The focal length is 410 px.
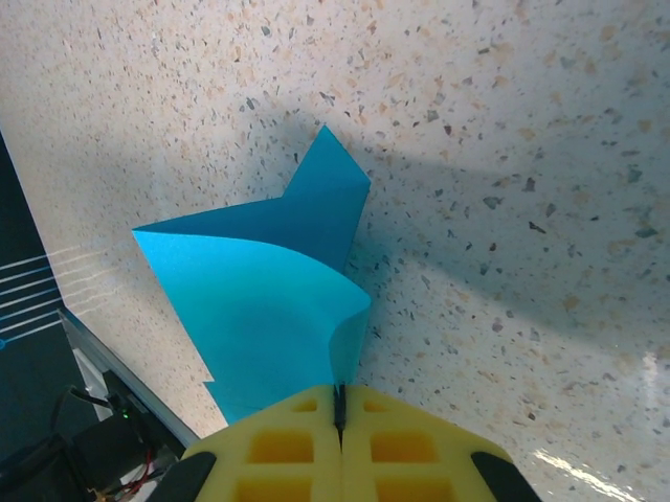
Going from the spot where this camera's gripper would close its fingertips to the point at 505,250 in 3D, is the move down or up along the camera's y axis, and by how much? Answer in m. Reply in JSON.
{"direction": "up", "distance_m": 0.036}

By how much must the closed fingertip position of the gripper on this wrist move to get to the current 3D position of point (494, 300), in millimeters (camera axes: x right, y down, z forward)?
(41, -22, 16)

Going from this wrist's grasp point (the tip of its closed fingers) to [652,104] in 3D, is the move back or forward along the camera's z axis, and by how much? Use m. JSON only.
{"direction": "back", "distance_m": 0.019}

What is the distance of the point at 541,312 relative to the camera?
0.10m

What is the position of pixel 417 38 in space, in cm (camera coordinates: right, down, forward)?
(2.0, -5.4, 10.0)

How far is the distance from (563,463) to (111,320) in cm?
42.8

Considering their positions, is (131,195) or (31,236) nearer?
(131,195)

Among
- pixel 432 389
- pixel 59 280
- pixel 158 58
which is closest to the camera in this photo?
pixel 432 389

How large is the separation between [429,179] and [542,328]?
0.05 m

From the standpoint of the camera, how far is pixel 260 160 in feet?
0.52

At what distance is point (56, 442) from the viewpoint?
1.249 ft

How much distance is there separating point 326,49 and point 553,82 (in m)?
0.07

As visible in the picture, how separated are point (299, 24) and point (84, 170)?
0.892 feet

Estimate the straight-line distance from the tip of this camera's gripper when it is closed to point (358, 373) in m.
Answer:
0.07

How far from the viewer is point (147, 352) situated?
366mm

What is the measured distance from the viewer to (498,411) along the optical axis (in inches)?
4.73

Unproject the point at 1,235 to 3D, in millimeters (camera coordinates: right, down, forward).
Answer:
(-482, -28, 583)

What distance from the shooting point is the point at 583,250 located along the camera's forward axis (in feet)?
0.29

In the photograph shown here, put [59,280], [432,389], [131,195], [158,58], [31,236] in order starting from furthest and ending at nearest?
[31,236], [59,280], [131,195], [158,58], [432,389]

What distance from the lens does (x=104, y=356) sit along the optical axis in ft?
1.71

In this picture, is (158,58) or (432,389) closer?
(432,389)

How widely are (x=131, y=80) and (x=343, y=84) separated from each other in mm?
151

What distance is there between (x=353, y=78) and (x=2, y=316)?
2.335 ft

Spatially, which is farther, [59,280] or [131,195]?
[59,280]

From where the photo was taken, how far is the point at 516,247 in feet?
0.33

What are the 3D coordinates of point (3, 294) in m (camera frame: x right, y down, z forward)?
(-0.491, 0.058, 0.599)

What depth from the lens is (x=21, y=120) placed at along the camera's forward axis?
0.41 meters
